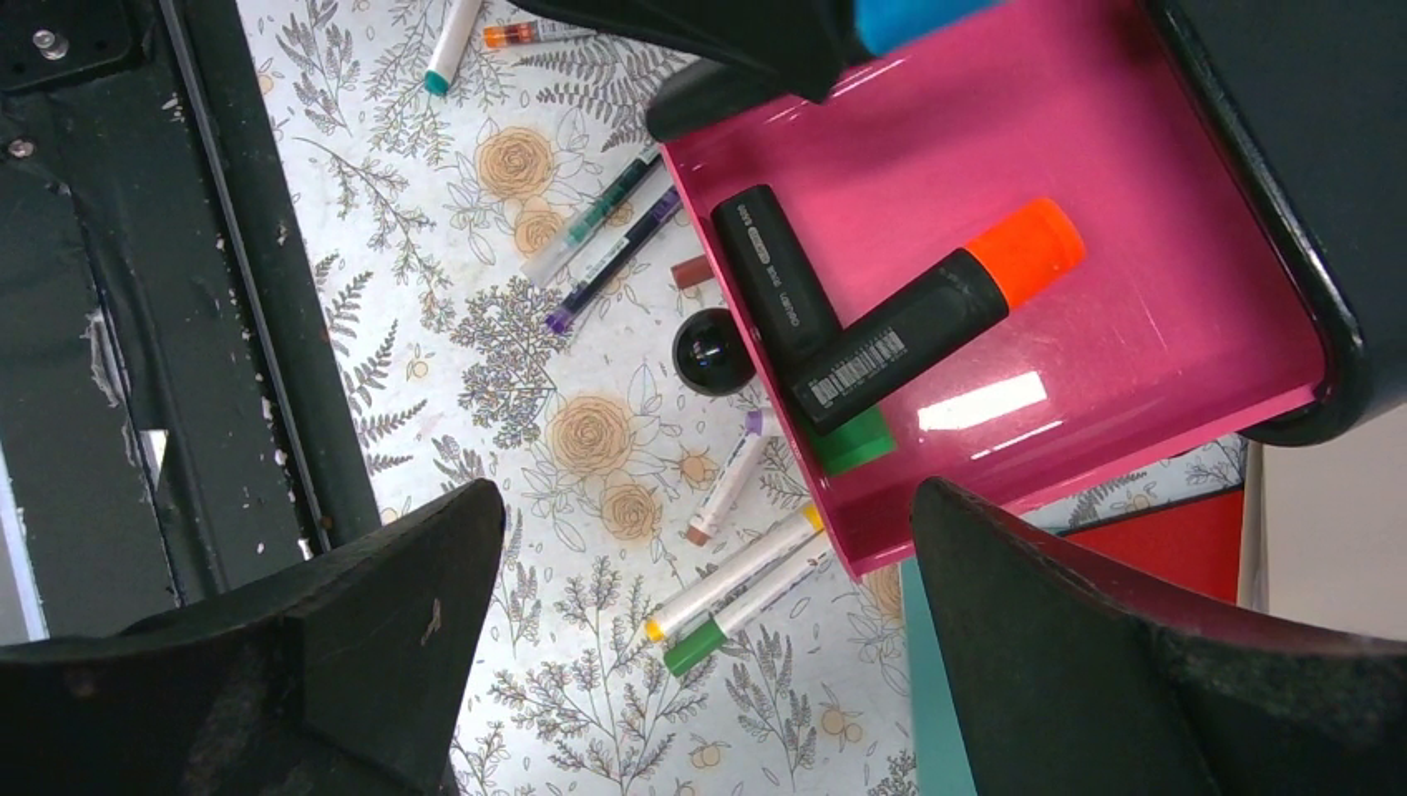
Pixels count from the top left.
What's the distance to the orange cap seen at x=1027, y=249 from the camera position? Roughly is fine. Use a full sentence.
Answer:
Relative to the camera, the orange cap seen at x=1027, y=249 sits at a depth of 23 centimetres.
narrower than 5 centimetres, the orange cap seen at x=1027, y=249? Yes or no?
Answer:
yes
